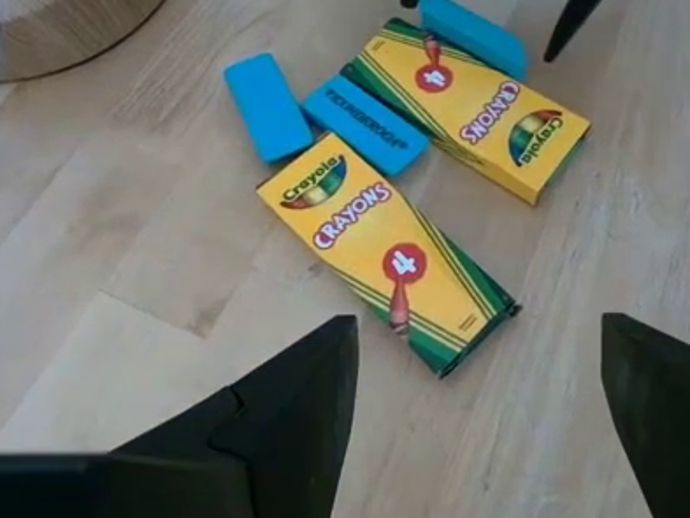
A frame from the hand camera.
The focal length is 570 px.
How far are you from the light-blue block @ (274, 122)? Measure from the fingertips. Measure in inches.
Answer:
5.8 in
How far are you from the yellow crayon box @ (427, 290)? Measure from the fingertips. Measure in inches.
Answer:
3.1 in
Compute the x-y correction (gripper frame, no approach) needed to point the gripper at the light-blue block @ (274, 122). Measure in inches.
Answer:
left: 2.7 in, up: 0.8 in
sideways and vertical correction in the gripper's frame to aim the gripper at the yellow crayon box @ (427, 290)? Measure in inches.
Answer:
left: 0.3 in, down: 1.0 in
